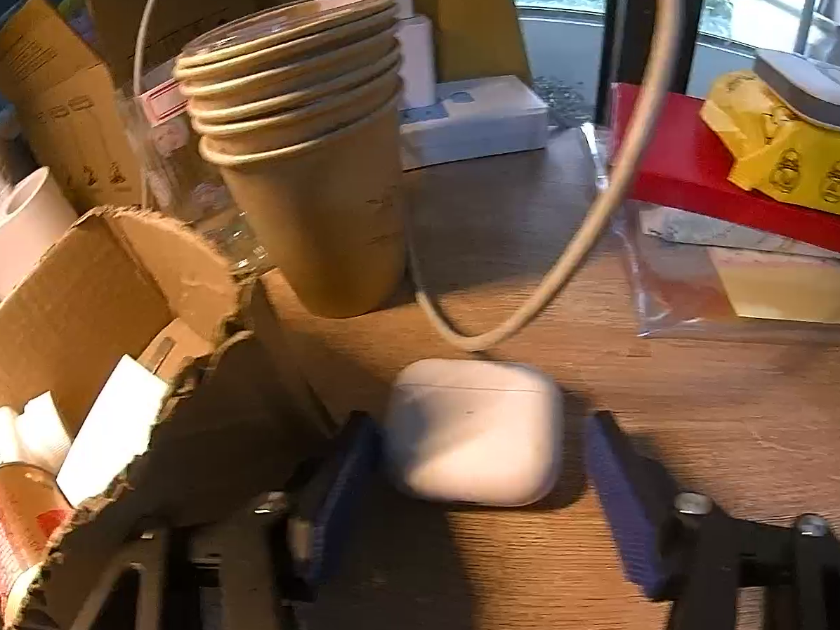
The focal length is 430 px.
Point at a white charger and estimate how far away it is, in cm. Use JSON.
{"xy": [473, 432], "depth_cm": 11.4}
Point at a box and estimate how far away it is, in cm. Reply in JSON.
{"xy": [242, 416], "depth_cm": 8.2}
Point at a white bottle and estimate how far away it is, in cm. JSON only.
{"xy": [414, 30], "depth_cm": 20.4}
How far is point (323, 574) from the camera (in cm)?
6.7
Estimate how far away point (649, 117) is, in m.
0.07
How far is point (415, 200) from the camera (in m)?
0.22
